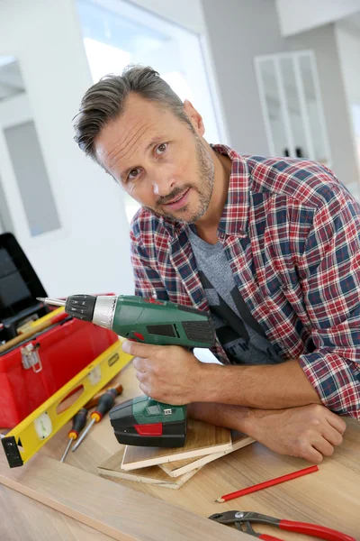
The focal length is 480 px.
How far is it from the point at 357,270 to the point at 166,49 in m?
3.76

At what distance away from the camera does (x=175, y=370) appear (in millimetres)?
980

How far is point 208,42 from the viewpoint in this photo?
409cm

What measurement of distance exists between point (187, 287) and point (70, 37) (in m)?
1.86

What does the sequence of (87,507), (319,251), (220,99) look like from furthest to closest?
(220,99)
(319,251)
(87,507)

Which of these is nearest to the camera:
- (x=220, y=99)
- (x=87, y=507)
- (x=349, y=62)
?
(x=87, y=507)

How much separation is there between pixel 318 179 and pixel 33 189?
168cm

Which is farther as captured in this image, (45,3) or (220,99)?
(220,99)

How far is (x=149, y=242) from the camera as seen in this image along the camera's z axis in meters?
1.33

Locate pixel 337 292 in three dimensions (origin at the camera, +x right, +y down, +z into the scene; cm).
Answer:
(31, 4, 94)

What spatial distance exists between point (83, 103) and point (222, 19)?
3844 mm

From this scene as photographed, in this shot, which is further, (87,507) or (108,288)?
(108,288)

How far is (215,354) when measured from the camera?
1.34 m

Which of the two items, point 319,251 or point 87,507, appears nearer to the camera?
point 87,507

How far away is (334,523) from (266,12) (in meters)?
5.58

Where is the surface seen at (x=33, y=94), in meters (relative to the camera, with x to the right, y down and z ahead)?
(-0.72, -0.87, 2.35)

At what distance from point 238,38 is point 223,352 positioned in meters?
4.18

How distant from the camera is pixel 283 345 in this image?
1.17 meters

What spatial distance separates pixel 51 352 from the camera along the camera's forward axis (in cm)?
122

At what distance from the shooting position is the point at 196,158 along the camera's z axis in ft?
3.70

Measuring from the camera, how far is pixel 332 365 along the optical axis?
94cm

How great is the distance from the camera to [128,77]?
110 cm

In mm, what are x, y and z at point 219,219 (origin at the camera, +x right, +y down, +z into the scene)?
(101, -131, 1224)
